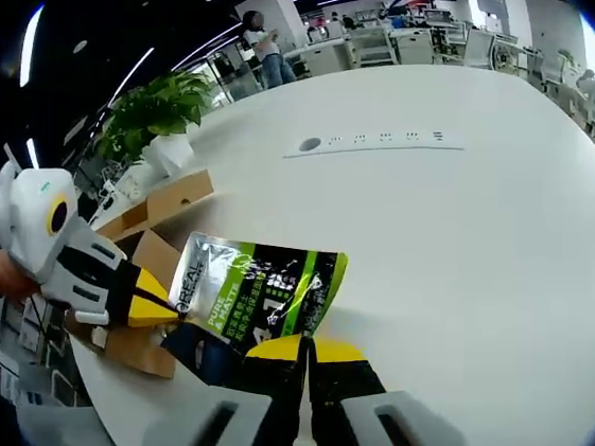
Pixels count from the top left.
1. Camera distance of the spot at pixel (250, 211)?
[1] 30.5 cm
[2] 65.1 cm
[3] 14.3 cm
1
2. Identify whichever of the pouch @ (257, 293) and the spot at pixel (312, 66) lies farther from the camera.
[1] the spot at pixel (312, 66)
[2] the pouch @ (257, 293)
1
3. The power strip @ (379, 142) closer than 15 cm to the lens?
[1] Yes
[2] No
2
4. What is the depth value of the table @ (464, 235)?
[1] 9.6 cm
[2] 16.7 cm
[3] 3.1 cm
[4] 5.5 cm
2
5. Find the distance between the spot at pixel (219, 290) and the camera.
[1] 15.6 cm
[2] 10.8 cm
1
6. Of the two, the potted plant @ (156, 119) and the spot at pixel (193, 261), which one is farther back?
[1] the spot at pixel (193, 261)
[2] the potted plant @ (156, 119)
2
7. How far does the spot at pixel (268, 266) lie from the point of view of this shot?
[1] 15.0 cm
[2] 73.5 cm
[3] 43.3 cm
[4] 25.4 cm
1
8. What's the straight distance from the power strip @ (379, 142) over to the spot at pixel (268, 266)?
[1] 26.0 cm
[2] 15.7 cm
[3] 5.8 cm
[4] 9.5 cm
1
